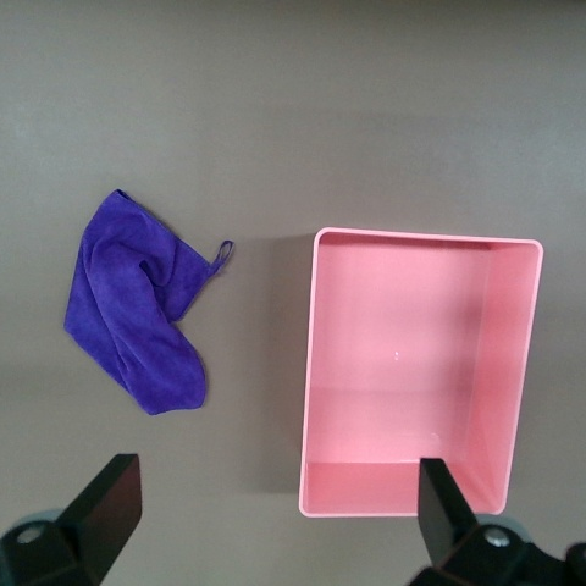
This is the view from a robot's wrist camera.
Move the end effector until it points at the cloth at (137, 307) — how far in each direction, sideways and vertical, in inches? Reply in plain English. To center the cloth at (137, 307) on the tool axis, the gripper moves 7.3 inches to the left and 0.1 inches up.
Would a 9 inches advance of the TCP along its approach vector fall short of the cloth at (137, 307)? Yes.
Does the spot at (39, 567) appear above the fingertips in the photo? No.
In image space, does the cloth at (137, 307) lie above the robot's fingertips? Yes.
